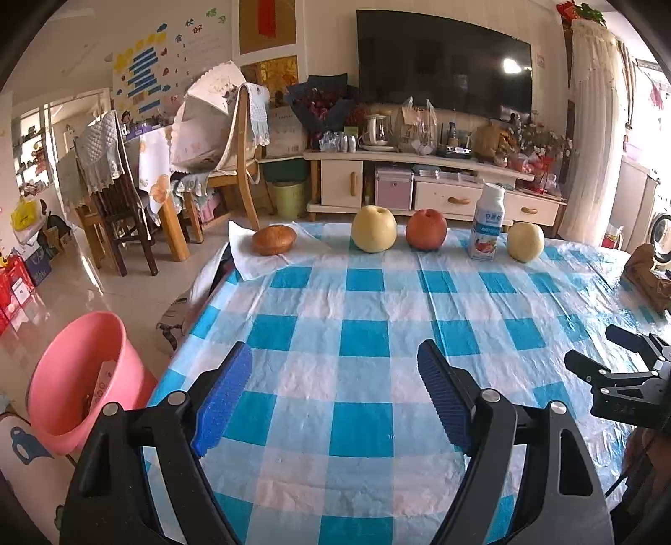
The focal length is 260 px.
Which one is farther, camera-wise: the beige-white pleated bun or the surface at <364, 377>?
I can't spot any beige-white pleated bun.
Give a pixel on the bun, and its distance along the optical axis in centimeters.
<275, 240>, 42 cm
